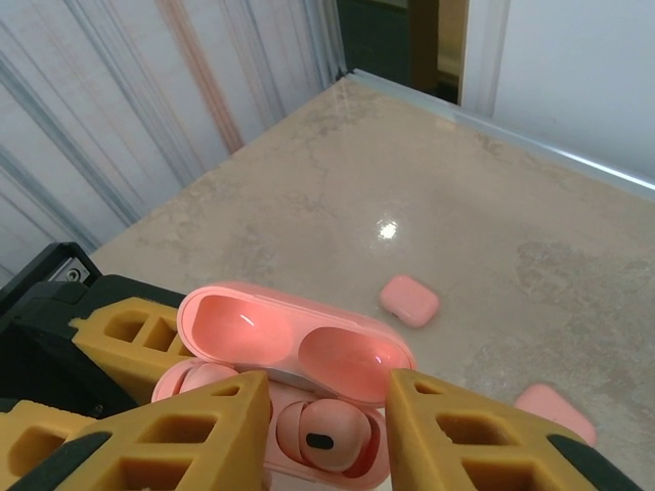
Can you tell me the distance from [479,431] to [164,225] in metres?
0.60

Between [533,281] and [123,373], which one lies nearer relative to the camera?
[123,373]

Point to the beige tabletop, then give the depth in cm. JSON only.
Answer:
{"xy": [409, 194], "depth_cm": 54.5}

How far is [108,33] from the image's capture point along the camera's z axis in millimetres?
531

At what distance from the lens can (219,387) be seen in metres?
0.08

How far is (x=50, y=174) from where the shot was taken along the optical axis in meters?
0.57

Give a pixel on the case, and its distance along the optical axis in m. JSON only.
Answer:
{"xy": [275, 394], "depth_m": 0.099}

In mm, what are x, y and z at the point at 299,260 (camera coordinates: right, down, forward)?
(-33, 22, 514)

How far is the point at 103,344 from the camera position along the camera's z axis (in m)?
0.11

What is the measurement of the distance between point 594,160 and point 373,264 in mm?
330

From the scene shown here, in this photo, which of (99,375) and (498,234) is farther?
(498,234)

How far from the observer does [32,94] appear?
50.9 cm

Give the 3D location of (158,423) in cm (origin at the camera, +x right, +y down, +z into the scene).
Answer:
(-2.9, 3.2, 7.0)

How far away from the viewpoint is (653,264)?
16.47 inches

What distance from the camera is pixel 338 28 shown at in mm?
739

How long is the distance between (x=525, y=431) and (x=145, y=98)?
66.7cm

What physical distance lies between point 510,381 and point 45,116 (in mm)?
640

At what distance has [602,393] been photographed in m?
0.36

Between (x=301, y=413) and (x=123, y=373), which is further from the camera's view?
(x=123, y=373)
